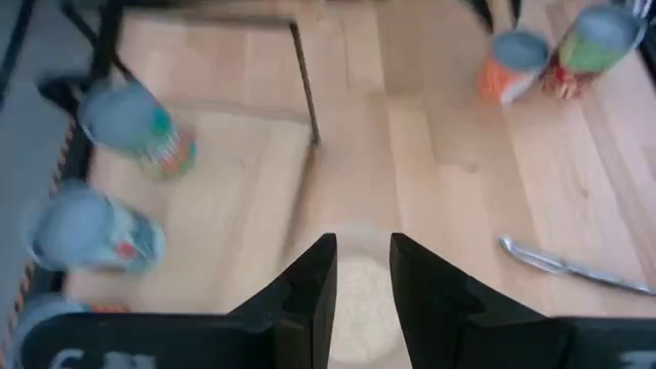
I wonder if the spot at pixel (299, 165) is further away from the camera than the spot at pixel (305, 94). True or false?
false
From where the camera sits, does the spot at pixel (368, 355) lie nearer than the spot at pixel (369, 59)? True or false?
true
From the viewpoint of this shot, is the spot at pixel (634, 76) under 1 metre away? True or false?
true
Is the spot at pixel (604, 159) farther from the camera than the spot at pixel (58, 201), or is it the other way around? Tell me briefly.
The spot at pixel (604, 159), it's more distant.
